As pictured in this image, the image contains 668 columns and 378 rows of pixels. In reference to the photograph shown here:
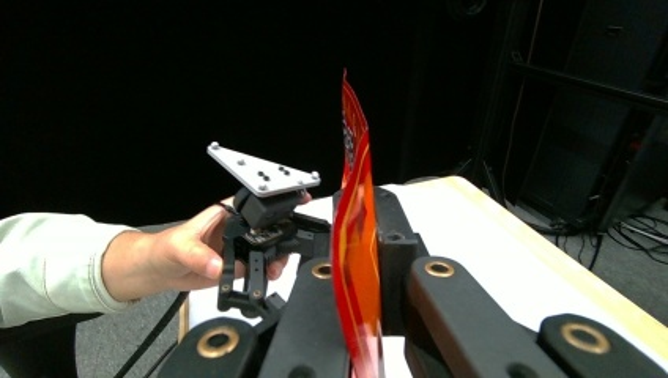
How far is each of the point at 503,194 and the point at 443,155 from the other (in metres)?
0.344

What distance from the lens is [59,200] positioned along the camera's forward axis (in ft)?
3.979

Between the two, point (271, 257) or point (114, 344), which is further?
point (114, 344)

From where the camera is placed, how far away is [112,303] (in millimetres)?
312

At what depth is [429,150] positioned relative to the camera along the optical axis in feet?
5.428

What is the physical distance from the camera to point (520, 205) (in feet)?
5.755

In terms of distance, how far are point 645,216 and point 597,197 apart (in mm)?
500

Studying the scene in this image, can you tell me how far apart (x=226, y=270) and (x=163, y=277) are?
0.084 metres

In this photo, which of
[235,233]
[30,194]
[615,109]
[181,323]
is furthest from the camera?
[615,109]

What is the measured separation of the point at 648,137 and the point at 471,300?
1675 millimetres

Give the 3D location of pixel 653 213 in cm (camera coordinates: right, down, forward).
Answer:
(166.0, 12.7, 176.7)

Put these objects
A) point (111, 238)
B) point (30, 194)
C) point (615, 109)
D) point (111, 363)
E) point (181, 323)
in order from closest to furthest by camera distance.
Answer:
point (111, 238), point (181, 323), point (111, 363), point (30, 194), point (615, 109)

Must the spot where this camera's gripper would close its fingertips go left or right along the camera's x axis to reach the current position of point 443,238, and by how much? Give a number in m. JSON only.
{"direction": "right", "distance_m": 0.173}

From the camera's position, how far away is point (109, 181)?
1.240m

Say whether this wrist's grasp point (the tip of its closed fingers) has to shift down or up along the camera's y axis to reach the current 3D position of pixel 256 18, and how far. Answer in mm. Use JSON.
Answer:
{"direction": "up", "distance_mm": 567}

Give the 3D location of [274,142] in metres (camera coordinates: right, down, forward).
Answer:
(-0.236, -0.187, 1.383)

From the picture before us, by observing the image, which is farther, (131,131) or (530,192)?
(530,192)

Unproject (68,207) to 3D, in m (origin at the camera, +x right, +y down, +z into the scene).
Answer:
(-0.966, 0.066, 1.240)

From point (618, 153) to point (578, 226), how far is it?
1.190 ft

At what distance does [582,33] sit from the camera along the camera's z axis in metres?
1.347

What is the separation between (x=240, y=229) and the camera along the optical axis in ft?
0.938

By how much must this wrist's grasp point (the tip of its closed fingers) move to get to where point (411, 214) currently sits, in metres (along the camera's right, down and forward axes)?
(0.135, 0.041, 0.517)

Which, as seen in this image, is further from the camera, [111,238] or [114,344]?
[114,344]

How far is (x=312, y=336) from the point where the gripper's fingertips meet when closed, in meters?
0.061

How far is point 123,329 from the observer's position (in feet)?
3.893

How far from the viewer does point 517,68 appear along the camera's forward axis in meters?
1.338

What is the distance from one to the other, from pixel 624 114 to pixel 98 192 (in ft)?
6.565
